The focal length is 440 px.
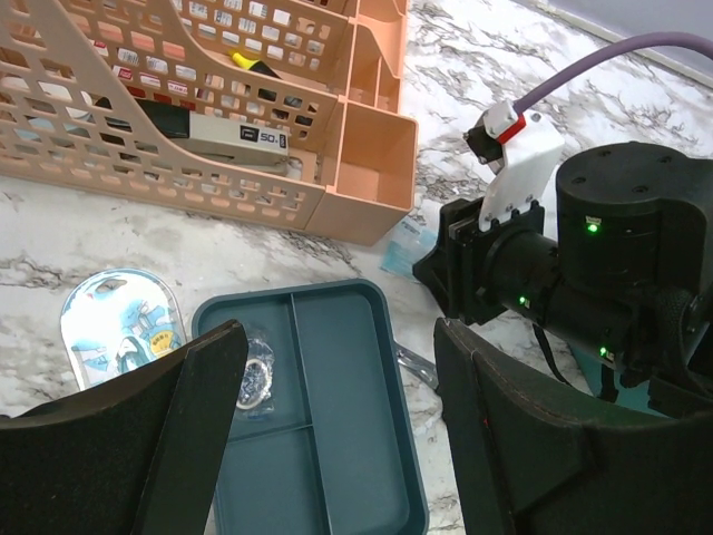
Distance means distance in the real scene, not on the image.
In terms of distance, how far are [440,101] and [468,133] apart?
22.6cm

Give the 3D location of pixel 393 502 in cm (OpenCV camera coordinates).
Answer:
(2.7, 18.9, 36.0)

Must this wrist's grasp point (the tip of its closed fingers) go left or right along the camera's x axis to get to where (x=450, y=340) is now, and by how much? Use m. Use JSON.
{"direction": "right", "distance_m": 0.033}

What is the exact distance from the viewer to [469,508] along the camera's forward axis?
10.6 centimetres

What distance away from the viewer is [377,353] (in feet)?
1.262

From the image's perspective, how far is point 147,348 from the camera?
0.333 meters

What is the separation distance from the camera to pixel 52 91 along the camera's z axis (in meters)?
0.242

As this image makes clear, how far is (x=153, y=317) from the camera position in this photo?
33.9cm

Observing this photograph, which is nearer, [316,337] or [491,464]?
[491,464]

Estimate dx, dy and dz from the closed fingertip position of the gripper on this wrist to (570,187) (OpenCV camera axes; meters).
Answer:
(0.108, -0.059, 0.059)

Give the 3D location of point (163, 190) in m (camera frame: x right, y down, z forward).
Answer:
(-0.154, -0.065, 0.338)

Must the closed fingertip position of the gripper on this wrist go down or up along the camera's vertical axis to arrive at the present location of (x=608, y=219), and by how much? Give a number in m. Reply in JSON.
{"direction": "up", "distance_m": 0.043}

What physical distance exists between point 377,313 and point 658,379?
0.706ft

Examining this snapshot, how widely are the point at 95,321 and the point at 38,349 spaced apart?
40 mm

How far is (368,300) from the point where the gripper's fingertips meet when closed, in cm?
24.5

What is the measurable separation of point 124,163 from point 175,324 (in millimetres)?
126

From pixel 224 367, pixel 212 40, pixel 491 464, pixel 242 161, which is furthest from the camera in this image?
pixel 212 40

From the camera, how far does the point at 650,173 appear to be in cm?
19.8

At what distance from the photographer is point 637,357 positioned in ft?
0.756

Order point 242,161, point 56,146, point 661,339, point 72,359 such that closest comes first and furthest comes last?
point 661,339 → point 56,146 → point 72,359 → point 242,161

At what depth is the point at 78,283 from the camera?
1.085ft

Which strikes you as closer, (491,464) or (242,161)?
(491,464)

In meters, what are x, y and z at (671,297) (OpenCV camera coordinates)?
(0.148, 0.011, 0.205)

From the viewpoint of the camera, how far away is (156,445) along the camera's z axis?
0.083 meters

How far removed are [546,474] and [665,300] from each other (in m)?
0.188

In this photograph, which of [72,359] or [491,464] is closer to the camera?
[491,464]

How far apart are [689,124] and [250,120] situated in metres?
0.629
